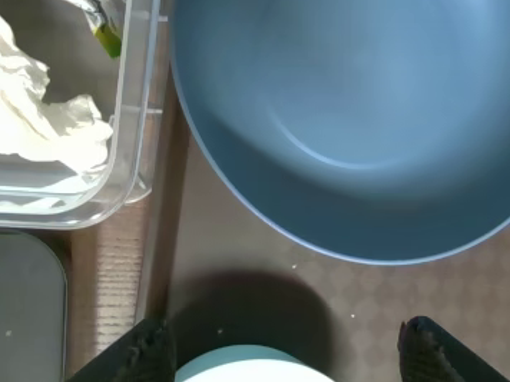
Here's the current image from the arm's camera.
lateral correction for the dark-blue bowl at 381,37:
right 5cm
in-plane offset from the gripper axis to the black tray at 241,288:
left 2cm and down 9cm
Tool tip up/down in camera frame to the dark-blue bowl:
up
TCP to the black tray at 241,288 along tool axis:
12cm
